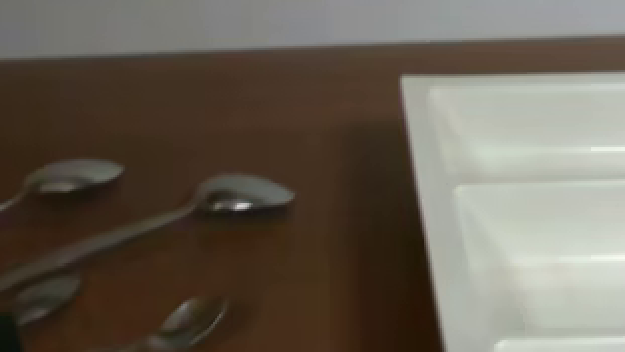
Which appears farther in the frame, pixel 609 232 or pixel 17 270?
pixel 17 270

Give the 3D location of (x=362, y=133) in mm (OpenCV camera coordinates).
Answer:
(37, -32, 480)

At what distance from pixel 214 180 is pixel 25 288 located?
0.417ft

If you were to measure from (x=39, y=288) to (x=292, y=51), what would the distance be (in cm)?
33.7

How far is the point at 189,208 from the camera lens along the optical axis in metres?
0.414

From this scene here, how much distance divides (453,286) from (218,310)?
0.130 m

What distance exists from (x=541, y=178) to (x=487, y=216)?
0.097 m

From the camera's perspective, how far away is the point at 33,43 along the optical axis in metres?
0.627

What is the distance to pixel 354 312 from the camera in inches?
13.20

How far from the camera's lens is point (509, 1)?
0.597 m

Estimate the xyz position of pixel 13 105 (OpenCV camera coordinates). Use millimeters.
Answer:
(-249, -59, 548)

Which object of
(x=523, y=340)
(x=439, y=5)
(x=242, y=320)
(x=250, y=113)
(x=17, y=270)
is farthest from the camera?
(x=439, y=5)

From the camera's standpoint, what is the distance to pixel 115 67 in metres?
0.605

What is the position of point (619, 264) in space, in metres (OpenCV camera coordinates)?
(0.165, 0.047, 0.350)

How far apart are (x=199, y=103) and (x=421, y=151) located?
0.238 meters

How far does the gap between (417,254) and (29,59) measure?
0.450 metres

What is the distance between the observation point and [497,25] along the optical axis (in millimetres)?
609

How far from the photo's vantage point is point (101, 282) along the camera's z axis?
0.364m

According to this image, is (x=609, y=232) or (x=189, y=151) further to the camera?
(x=189, y=151)

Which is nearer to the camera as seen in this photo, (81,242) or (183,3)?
(81,242)

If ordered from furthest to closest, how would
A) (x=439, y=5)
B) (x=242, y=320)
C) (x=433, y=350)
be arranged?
1. (x=439, y=5)
2. (x=242, y=320)
3. (x=433, y=350)

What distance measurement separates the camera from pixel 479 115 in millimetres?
421

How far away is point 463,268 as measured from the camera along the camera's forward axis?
278mm
